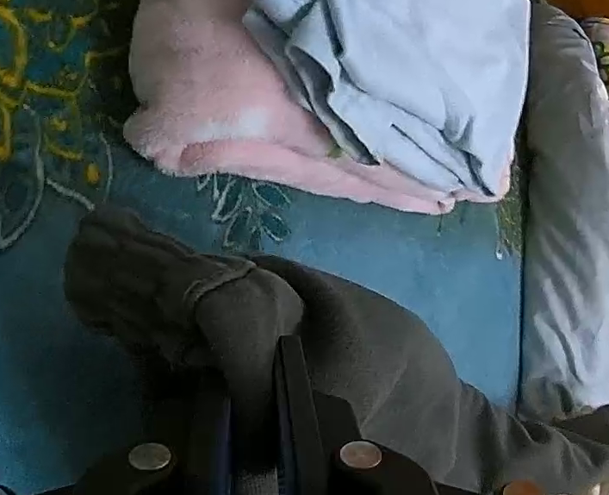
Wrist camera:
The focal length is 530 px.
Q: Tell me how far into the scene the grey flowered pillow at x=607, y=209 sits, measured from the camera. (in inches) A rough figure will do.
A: It's 24 in away.
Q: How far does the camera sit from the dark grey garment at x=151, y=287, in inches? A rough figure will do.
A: That's 5 in.
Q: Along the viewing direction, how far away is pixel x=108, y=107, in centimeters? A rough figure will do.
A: 20 cm from the camera.
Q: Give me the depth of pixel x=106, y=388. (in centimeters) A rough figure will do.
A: Roughly 20 cm from the viewpoint.
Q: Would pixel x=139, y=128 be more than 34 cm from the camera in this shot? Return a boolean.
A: false
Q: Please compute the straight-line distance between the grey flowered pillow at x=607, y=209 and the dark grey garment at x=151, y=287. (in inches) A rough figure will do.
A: Roughly 25 in in a straight line.
